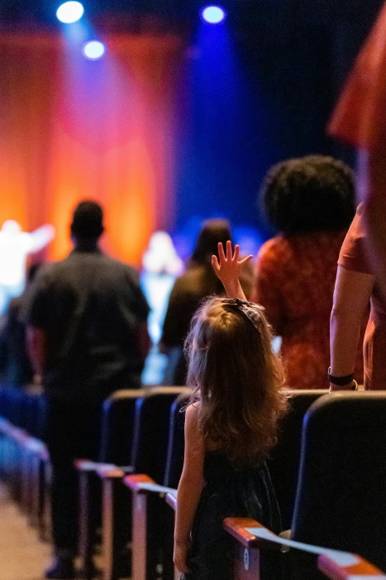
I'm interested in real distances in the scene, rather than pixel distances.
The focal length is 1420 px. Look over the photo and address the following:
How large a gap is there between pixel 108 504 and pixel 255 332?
6.53 feet

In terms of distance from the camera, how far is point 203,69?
16.9 metres

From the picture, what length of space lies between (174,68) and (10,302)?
26.5ft

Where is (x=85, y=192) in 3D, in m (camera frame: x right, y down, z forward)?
(-1.28, -1.16, 16.97)

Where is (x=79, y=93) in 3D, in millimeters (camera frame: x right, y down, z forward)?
(-1337, -2323, 16792)

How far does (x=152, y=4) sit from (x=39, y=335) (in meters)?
10.7

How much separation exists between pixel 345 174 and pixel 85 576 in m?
2.21

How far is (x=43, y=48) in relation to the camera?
16488 mm

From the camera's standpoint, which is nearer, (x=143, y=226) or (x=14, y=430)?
(x=14, y=430)

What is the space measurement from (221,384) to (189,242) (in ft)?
44.5

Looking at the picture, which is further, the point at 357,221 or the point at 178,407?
the point at 178,407

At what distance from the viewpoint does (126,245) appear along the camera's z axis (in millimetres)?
17005

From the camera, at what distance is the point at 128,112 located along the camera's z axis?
1696 cm

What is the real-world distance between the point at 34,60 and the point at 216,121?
7.50ft

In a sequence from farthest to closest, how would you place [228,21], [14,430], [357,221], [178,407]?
1. [228,21]
2. [14,430]
3. [178,407]
4. [357,221]

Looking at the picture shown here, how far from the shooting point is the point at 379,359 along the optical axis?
3.03 meters

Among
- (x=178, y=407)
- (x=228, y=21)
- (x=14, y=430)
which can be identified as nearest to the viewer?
(x=178, y=407)

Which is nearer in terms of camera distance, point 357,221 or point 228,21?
point 357,221

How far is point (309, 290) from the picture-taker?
420 cm

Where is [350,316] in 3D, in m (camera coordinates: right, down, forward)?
(0.35, 0.06, 3.16)

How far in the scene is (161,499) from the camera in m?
4.14

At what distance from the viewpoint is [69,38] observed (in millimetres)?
16378

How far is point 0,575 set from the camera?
6033mm
